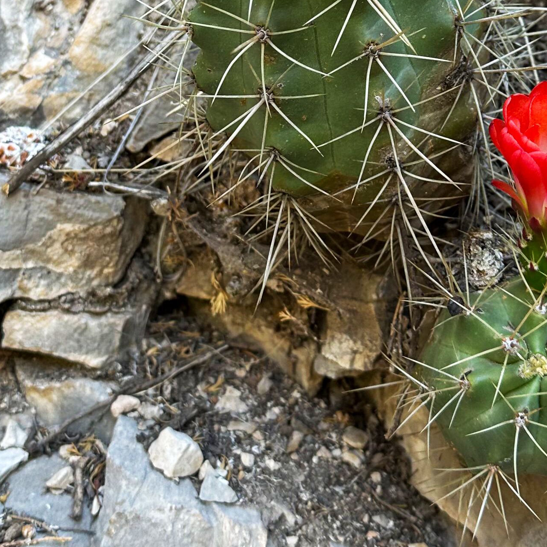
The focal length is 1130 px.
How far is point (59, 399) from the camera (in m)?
0.326
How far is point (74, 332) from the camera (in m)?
0.329
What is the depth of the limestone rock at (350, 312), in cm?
31.9
